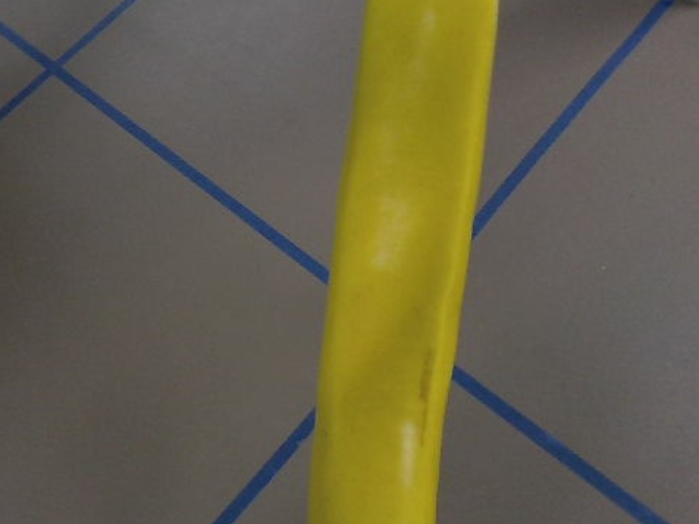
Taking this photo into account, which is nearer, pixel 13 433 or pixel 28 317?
pixel 13 433

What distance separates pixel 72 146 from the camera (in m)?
0.577

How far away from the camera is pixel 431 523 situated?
0.542ft

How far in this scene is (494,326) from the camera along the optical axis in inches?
18.62

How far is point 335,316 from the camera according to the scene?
179 millimetres

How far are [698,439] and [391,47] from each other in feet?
1.210

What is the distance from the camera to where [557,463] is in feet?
1.418

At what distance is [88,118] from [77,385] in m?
0.243

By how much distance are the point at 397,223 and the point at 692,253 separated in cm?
38.0

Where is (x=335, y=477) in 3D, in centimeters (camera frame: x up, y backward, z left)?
(-5.3, -16.5, 0.3)

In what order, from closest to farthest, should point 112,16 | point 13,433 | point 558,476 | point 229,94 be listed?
point 558,476, point 13,433, point 229,94, point 112,16

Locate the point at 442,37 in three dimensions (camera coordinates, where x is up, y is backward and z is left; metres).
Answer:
(0.056, -0.170, -0.023)

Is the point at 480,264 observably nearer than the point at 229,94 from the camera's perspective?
Yes

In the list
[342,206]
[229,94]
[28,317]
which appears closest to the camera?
[342,206]

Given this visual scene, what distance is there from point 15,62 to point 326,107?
12.12 inches

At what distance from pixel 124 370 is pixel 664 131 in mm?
440

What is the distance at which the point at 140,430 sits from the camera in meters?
0.466

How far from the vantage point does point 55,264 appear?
529mm

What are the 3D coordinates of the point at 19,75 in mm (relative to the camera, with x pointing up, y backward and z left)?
(174, -619, 307)

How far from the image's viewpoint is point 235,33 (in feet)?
2.006

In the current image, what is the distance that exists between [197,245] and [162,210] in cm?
4.7

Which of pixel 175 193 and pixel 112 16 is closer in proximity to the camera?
pixel 175 193

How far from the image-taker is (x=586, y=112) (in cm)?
53.8
